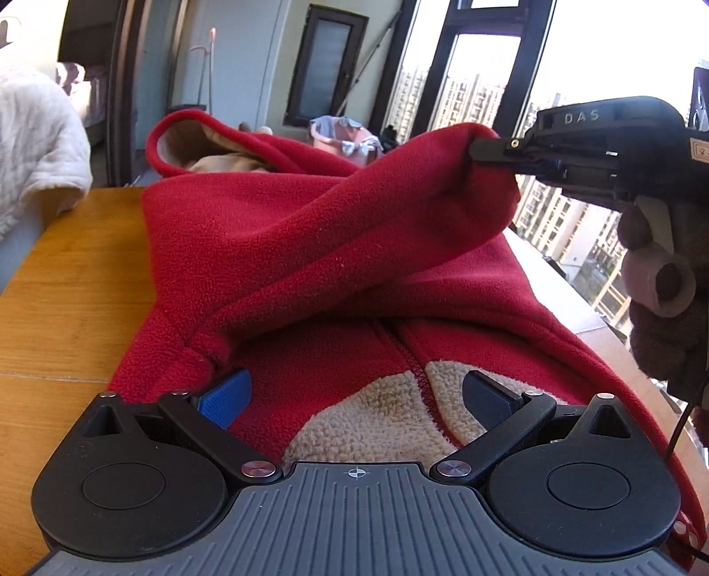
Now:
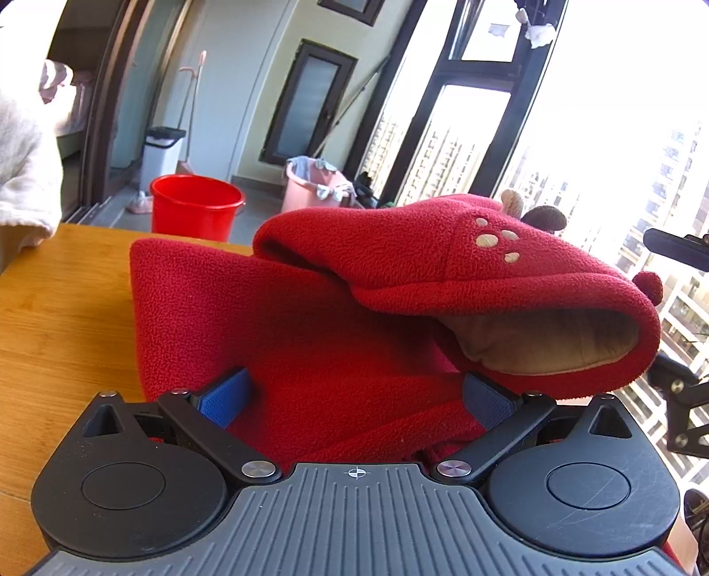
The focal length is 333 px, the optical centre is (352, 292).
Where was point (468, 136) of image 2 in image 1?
[485, 82]
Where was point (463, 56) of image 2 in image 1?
[472, 5]
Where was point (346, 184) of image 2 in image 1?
[371, 139]
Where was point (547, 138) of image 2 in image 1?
[562, 78]
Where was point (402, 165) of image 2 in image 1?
[424, 117]
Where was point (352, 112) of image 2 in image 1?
[370, 69]
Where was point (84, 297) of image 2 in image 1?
[116, 236]
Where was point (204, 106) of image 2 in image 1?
[221, 80]
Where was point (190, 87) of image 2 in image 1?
[205, 64]
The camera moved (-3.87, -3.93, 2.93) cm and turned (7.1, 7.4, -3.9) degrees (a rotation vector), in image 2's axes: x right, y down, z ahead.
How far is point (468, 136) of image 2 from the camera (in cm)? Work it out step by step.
In image 1: (485, 82)
Lens distortion: too large to triangulate
Depth by eye: about 139.3 cm
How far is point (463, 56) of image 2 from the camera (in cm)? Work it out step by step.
In image 1: (472, 5)
Lens distortion: too large to triangulate
Depth by eye: about 139.8 cm
